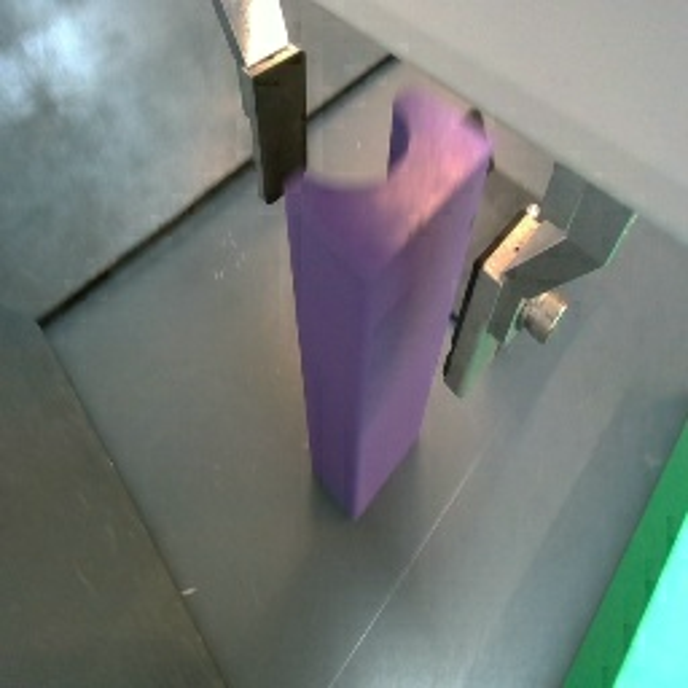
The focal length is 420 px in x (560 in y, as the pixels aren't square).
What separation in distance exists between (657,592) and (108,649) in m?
0.222

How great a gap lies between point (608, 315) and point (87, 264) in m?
0.364

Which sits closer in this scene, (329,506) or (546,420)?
(329,506)

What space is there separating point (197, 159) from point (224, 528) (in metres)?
0.214

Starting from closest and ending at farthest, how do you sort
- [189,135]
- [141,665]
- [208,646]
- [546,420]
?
[141,665]
[208,646]
[546,420]
[189,135]

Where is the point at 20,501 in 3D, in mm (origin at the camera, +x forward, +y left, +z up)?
(188, 143, -53)

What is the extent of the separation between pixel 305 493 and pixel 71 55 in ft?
0.895

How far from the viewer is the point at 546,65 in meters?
0.061

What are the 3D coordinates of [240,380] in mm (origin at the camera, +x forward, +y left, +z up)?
(269, 61, -16)

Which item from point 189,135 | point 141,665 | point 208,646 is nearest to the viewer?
point 141,665

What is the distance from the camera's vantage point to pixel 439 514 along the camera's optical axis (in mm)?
231

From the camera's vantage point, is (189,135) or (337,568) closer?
(337,568)

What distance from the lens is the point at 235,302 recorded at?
296mm

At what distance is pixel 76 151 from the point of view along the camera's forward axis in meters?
0.288

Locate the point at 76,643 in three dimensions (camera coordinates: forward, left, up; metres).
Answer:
(0.164, 0.102, -0.088)

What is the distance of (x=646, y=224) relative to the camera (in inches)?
12.87

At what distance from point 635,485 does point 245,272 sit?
10.47 inches

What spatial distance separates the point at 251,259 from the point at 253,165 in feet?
0.271

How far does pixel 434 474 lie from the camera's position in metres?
0.241

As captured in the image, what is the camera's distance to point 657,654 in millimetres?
158

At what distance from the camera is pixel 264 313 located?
0.291 metres

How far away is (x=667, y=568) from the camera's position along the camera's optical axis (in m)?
0.171

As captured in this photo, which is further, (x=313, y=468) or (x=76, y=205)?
(x=76, y=205)
